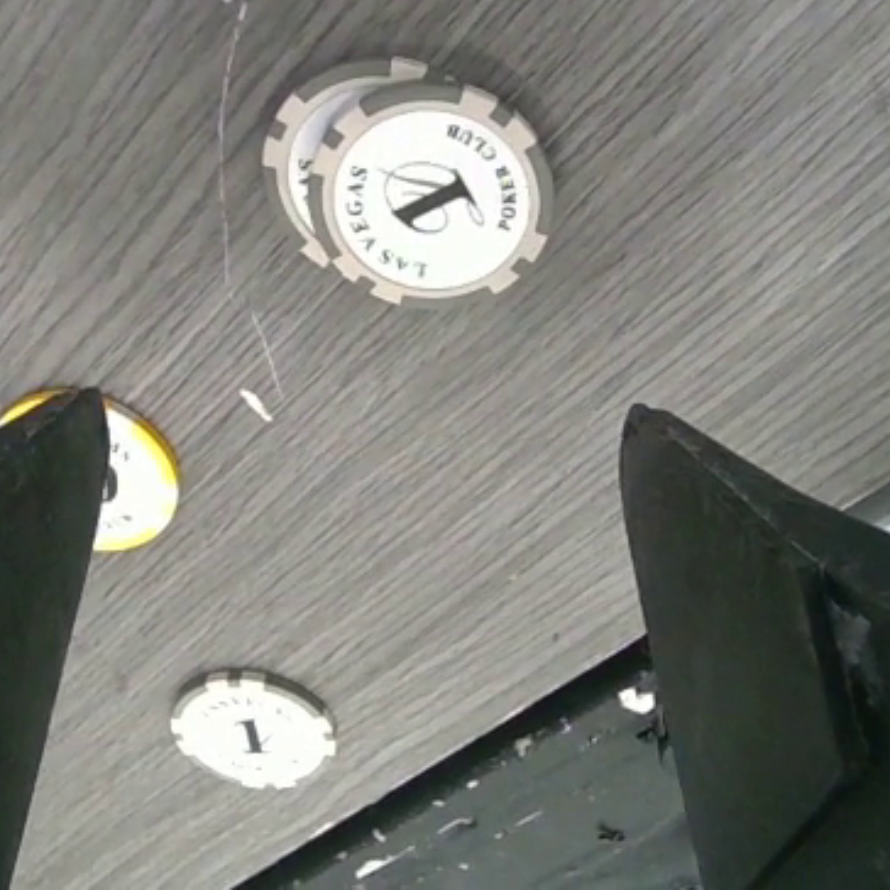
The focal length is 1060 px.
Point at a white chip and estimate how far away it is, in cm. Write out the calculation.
Location: (253, 729)
Edges: (179, 701), (328, 757)
Apparent size = sqrt((328 - 179)^2 + (757 - 701)^2) = 159 px
True size ≈ 3.8 cm
Depth = focal length * true size / apparent size = 1060 * 3.8 / 159 = 25.3 cm
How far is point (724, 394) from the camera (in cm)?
19.0
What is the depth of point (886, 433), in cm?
19.1
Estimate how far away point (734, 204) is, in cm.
17.1
